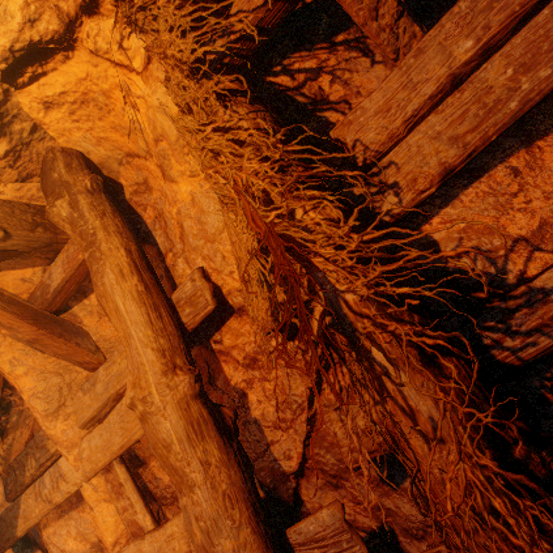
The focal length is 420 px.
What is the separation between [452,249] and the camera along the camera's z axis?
5.62 feet

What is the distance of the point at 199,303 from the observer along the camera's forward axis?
7.28 feet

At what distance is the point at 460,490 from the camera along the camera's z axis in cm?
118

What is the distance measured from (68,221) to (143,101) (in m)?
0.86

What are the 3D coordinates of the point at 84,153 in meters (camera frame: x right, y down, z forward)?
(-1.24, -0.79, 2.62)

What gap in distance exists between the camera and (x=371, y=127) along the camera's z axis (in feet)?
5.79

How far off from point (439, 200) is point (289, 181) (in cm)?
66

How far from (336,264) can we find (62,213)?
1803 millimetres

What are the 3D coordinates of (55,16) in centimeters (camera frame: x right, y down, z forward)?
(-107, -126, 194)

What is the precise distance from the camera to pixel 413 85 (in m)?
1.67

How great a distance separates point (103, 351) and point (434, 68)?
2565 millimetres

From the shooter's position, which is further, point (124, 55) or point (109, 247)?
point (109, 247)

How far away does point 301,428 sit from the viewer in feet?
7.18

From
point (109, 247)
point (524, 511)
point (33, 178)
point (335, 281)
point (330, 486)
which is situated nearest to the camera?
point (524, 511)

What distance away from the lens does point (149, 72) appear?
6.52 ft

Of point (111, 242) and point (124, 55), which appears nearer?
point (124, 55)

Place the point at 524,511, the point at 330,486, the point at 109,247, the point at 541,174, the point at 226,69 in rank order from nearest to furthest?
1. the point at 524,511
2. the point at 541,174
3. the point at 226,69
4. the point at 330,486
5. the point at 109,247

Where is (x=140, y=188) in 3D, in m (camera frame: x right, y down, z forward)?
(-0.89, -0.57, 2.67)

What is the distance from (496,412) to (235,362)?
1.37m

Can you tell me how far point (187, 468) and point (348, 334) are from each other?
102cm

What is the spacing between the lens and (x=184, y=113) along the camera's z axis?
200 centimetres

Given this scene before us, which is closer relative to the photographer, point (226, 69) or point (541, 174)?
point (541, 174)

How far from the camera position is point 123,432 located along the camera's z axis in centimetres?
254
